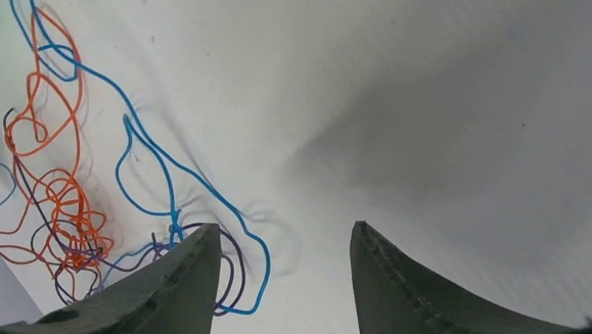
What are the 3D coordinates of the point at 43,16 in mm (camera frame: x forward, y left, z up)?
(257, 148, 88)

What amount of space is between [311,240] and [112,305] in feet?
0.41

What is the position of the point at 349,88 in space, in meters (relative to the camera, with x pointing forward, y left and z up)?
(0.148, -0.018, 0.026)

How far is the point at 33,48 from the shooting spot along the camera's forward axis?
0.28 meters

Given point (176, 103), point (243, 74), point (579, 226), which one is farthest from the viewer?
point (176, 103)

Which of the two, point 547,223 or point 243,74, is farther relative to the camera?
point 243,74

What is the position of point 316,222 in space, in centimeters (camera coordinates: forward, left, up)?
(18.9, -0.9, -2.4)

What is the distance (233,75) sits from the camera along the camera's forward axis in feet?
0.59

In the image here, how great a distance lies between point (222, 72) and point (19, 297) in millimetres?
749

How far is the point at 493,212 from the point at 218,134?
0.12 meters

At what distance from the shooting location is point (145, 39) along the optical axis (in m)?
0.20

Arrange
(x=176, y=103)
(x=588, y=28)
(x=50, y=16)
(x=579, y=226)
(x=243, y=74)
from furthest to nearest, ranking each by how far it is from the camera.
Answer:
1. (x=50, y=16)
2. (x=176, y=103)
3. (x=243, y=74)
4. (x=579, y=226)
5. (x=588, y=28)

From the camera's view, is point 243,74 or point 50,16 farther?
point 50,16

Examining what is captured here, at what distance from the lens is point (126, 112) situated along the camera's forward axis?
0.25 m

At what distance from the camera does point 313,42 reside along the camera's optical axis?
14.9cm

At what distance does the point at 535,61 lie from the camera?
110mm

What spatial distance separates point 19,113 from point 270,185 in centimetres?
26.8

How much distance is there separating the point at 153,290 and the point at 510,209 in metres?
0.10

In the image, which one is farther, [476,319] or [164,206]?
[164,206]

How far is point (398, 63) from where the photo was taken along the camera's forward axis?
133mm

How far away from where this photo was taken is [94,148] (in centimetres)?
29.4

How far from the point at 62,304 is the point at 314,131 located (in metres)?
0.55

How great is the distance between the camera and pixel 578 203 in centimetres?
11.9
